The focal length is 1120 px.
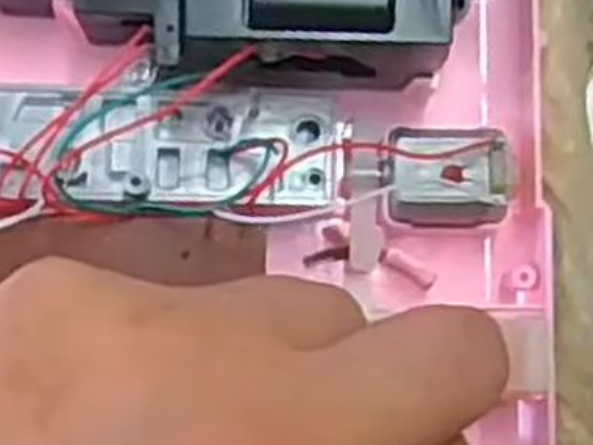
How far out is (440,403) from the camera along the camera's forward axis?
171mm

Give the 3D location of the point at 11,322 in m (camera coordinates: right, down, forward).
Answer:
(-0.041, 0.015, 0.166)

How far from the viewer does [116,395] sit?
0.509ft

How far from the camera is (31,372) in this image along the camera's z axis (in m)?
0.161

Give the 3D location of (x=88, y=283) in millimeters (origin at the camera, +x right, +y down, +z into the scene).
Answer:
(-30, 9, 168)

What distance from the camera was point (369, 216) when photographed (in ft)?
0.776

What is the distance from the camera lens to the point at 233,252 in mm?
234

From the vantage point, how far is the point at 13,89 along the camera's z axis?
235 millimetres

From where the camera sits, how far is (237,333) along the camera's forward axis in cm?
16.6

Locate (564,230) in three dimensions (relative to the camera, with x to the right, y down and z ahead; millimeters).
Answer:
(57, 2, 233)

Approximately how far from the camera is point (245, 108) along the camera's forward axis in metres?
0.235

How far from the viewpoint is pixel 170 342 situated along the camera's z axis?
0.524 ft

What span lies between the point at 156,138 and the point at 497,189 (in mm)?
71
